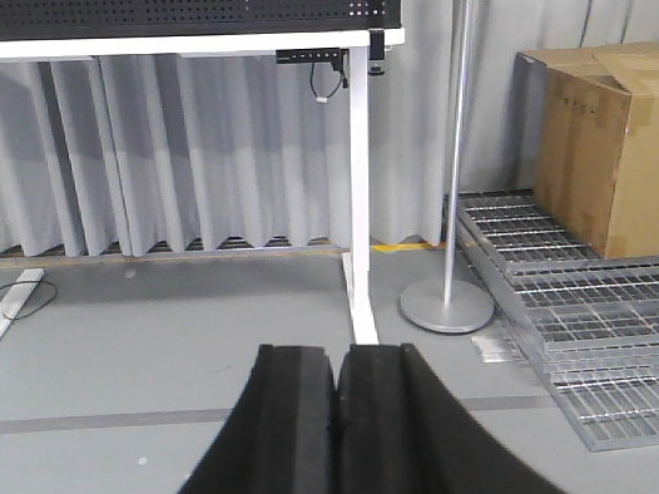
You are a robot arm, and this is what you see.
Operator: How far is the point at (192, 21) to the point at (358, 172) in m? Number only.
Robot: 0.58
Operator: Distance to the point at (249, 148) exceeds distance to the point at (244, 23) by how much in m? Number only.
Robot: 0.81
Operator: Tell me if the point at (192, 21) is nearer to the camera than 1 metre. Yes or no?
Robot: No.
